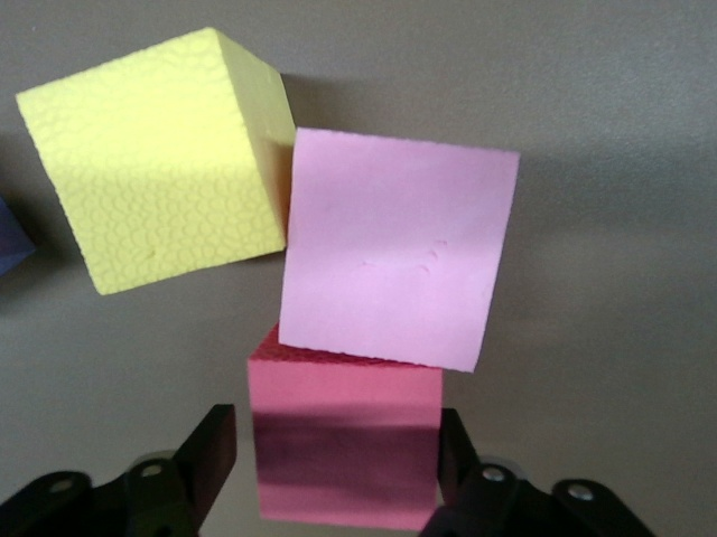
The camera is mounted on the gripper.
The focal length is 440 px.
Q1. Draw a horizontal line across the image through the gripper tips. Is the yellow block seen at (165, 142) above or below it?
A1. In the image, the yellow block seen at (165, 142) is above the gripper tips.

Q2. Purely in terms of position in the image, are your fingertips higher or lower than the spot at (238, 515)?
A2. The fingertips are higher in the image.

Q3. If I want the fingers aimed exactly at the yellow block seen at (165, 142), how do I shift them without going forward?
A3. Go 1.7 in left and 4.0 in up.

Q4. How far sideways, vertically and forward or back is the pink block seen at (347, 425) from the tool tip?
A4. Move 0.2 in right, 0.7 in up and 1.1 in back.

